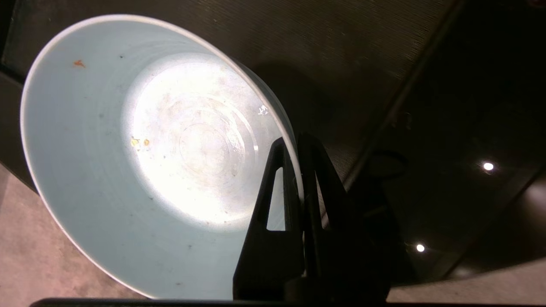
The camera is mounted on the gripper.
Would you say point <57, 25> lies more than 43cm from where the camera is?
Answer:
No
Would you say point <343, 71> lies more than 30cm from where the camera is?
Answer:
No
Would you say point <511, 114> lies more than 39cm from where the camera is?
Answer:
No
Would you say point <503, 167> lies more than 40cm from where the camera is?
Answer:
No
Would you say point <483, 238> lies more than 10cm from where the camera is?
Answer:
Yes
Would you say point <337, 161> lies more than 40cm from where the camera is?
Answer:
No
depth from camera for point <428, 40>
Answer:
20.1cm
